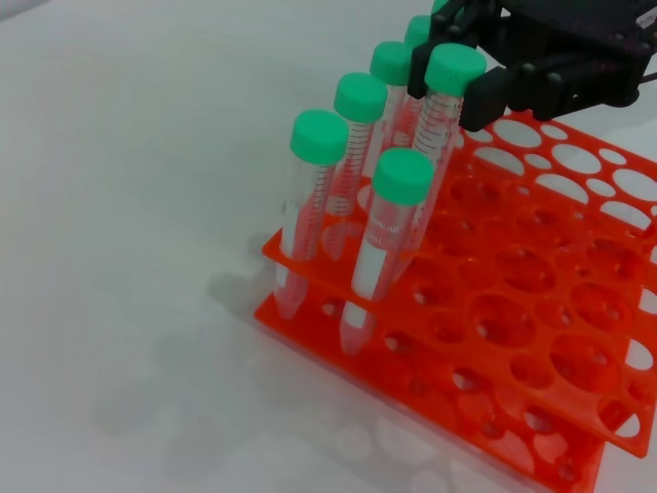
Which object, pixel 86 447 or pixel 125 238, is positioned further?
pixel 125 238

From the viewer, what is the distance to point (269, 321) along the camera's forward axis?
291 millimetres

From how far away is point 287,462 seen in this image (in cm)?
25.2

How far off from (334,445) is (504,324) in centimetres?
9.0

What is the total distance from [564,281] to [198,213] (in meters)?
0.190

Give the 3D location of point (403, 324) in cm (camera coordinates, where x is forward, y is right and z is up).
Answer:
(24.7, 3.3, -3.0)

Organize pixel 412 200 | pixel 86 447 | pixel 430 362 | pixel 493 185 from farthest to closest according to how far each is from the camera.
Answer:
pixel 493 185, pixel 430 362, pixel 86 447, pixel 412 200

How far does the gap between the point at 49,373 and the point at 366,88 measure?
0.571 ft

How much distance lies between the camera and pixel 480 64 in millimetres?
232

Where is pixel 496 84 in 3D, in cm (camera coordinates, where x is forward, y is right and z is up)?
(22.8, 6.3, 6.0)

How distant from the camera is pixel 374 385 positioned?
278mm

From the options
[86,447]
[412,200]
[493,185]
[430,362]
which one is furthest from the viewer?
[493,185]

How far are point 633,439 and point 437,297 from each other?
90 mm

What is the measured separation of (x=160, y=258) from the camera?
315mm

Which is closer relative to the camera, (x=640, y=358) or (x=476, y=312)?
(x=476, y=312)

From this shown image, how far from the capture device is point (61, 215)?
12.75 inches

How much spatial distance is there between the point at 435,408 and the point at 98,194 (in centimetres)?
20.7

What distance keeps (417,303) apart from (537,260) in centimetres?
8.0

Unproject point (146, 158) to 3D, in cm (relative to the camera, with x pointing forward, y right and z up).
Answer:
(36.6, -10.2, 5.3)

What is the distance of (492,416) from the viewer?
275 millimetres

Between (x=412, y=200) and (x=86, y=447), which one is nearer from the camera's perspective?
(x=412, y=200)

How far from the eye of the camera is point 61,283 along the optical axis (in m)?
0.294

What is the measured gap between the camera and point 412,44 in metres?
0.291
